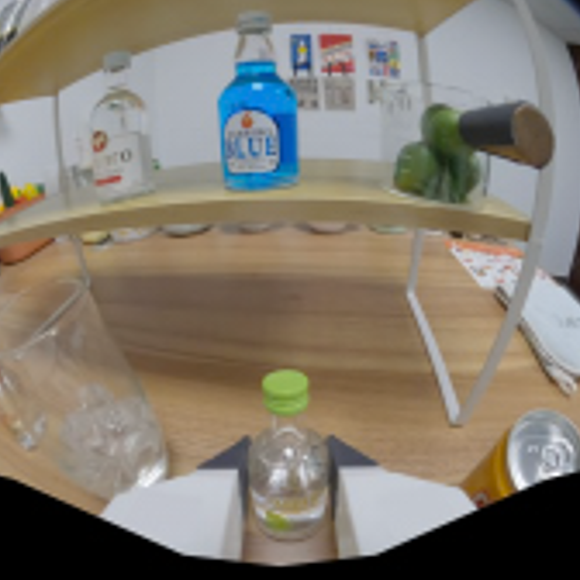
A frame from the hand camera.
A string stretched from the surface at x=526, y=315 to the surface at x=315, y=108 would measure 69.2in.
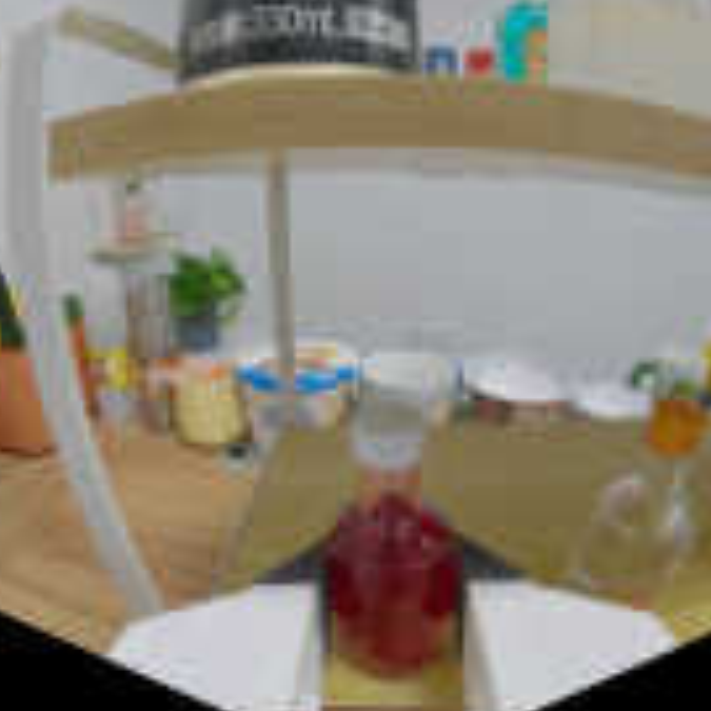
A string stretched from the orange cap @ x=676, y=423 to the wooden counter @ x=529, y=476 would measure 5.8in.
